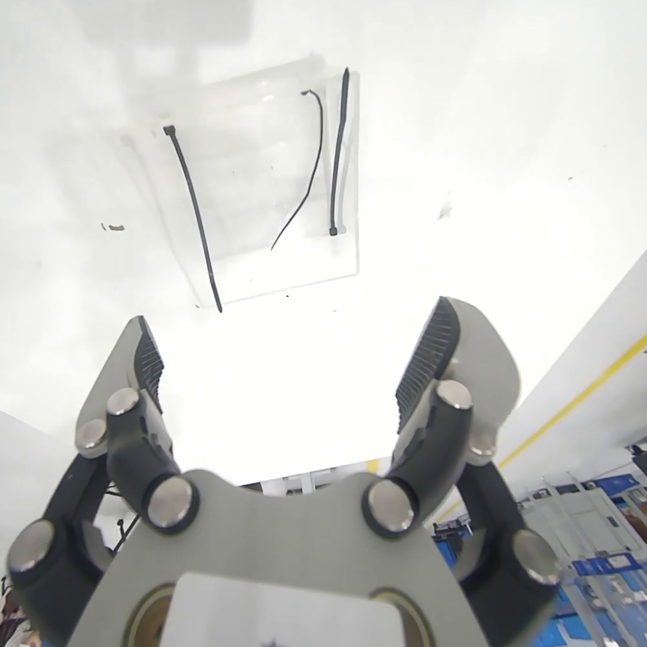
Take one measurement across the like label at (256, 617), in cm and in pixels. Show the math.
True span ≈ 3.6 cm
Edge pixels: (166, 617), (401, 617)
Span in pixels = 401 - 166 = 235 px
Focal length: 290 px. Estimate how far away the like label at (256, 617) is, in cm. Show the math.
Depth = focal length * true span / span in pixels = 290 * 3.6 / 235 = 4.4 cm
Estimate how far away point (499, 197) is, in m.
0.186
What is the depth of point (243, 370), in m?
0.280
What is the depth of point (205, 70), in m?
0.126
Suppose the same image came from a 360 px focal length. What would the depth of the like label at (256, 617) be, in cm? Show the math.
Depth = focal length * true span / span in pixels = 360 * 3.6 / 235 = 5.5 cm
